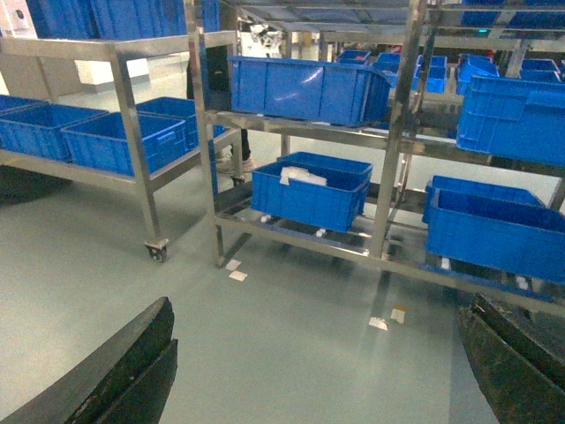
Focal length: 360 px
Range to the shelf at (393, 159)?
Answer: Maybe 101.3 cm.
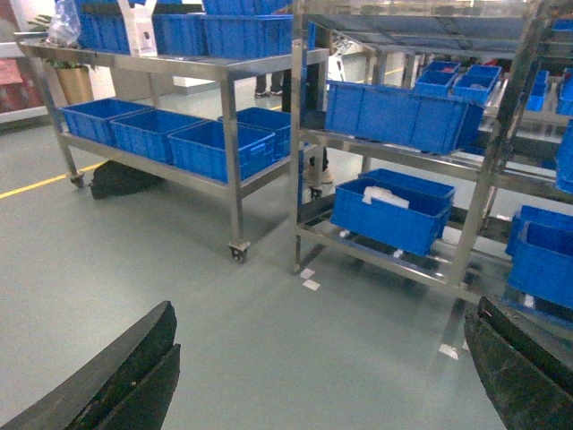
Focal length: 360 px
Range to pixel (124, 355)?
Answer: Maybe 7.6 cm.
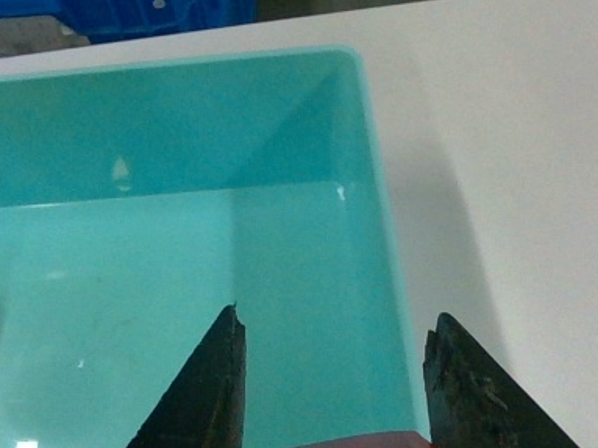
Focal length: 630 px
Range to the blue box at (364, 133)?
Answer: Maybe 28.2 cm.
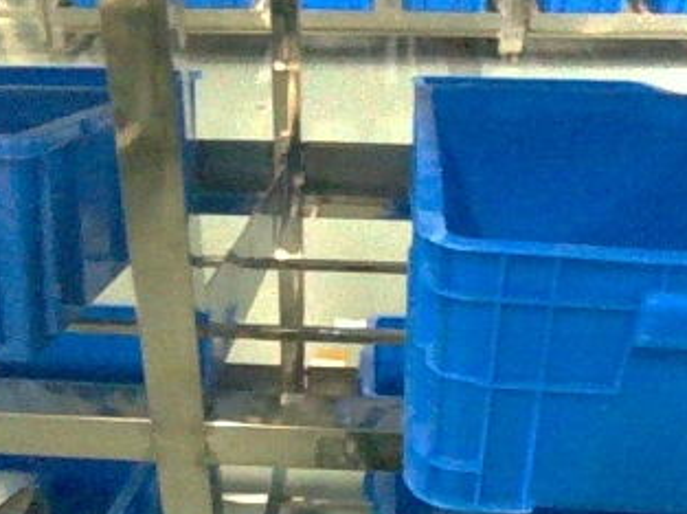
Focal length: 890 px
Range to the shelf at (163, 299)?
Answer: Maybe 55.9 cm.
